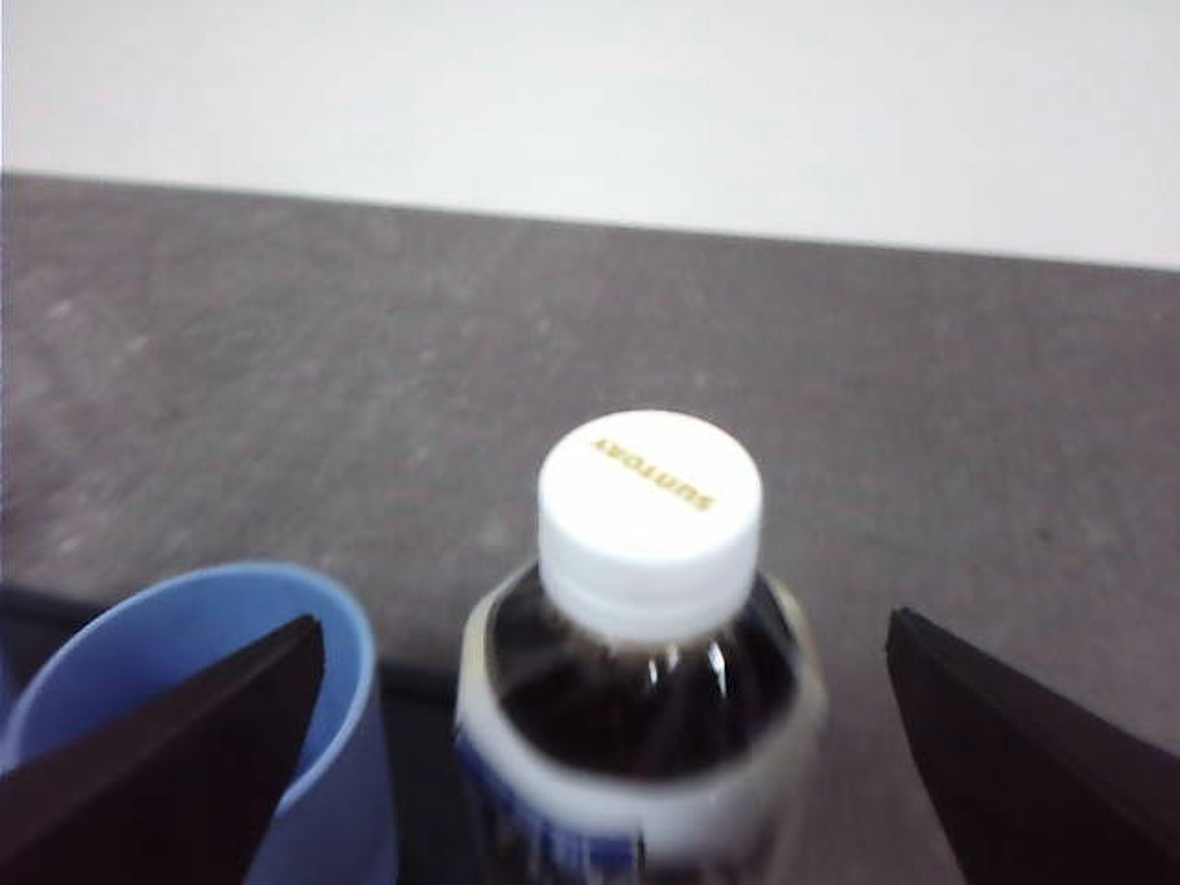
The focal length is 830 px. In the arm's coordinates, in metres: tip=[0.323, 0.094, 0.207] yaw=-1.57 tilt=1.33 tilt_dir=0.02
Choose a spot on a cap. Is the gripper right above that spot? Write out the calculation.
Cap: at (651, 493)
Where the gripper would land: (611, 639)
Gap right in the picture ≈ 0.007 m
Gap up in the picture ≈ 0.003 m
Picture right, in the arm's axes = (cos(yaw), sin(yaw)) = (cos(-1.57), sin(-1.57)) = (0.001, -1.000)
Picture up, in the arm's axes = (-sin(yaw), cos(yaw)) = (1.000, 0.001)
Move = gap right × picture right + gap up × picture up = 0.007 × (0.001, -1.000) + 0.003 × (1.000, 0.001) = (0.003, -0.007) m
Target = tip + move = (0.323, 0.094) + (0.003, -0.007) = (0.326, 0.087) m
Length of the move = √(0.003² + (-0.007)²) = 0.008 m
Lined up (within 0.02 m)? 0.008 < 0.02, so yes
